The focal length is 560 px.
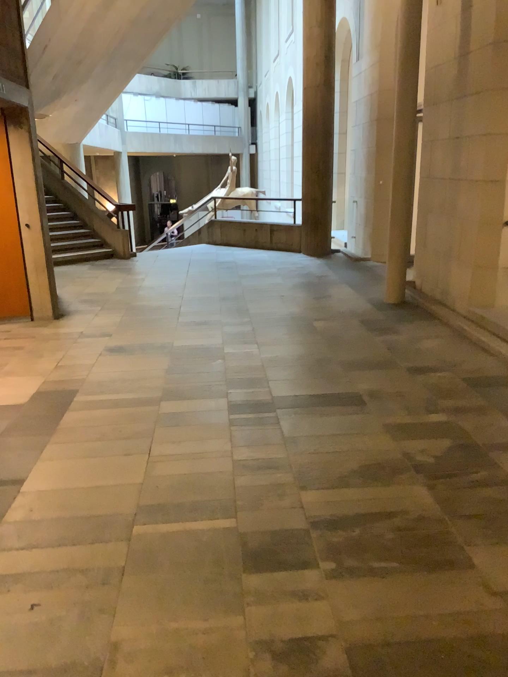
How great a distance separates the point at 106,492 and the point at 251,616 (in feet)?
3.55

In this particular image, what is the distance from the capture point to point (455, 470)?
9.31 ft

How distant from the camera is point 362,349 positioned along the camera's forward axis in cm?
471

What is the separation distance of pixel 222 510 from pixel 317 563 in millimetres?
545

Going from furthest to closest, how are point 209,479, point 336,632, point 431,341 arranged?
point 431,341
point 209,479
point 336,632

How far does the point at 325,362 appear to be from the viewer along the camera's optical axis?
4449 millimetres

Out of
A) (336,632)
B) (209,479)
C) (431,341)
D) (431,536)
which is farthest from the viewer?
(431,341)

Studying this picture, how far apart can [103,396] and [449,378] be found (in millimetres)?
2466

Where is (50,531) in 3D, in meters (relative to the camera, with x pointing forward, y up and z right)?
(2.44, -0.87, -0.88)

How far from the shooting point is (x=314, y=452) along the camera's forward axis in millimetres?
3080

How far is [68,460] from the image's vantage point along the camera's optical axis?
305 centimetres

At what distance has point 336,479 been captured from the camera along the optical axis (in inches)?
110

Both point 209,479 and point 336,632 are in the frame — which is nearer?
point 336,632

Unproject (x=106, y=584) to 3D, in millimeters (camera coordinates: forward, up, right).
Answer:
(2107, -948, -550)

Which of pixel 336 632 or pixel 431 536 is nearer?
pixel 336 632

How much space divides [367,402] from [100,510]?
189cm

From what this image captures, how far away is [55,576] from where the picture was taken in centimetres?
216

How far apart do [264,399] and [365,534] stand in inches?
60.6

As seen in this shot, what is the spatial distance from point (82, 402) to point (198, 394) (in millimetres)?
788

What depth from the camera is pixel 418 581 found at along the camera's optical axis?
2088 mm

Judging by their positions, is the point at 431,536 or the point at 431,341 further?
the point at 431,341

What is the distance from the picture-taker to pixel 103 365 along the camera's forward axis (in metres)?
4.51

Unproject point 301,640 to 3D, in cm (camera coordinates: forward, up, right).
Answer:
(184, -101, 16)
